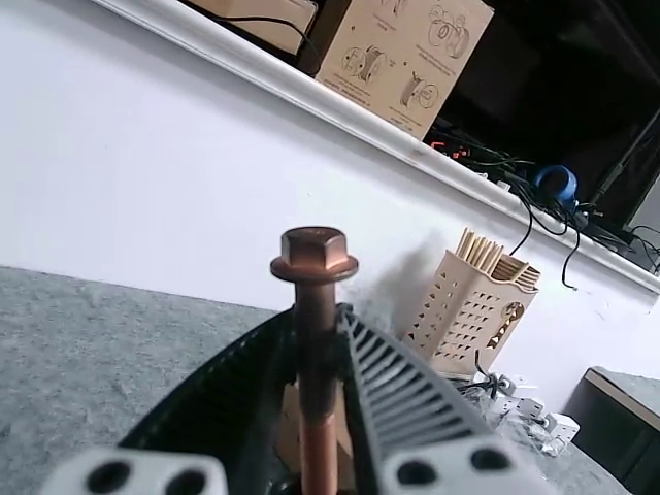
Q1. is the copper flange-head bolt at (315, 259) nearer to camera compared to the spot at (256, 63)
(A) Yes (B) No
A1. A

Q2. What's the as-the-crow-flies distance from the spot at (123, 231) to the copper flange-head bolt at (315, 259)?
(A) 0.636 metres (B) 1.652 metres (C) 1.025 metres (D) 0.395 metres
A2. D

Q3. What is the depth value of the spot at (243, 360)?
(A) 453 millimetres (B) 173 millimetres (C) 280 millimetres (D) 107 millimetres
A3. D

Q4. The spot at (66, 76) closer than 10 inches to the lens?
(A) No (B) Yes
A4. A

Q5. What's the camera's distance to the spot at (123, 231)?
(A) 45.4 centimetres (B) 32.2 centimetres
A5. A

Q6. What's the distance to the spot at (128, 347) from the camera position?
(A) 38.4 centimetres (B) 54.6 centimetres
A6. A

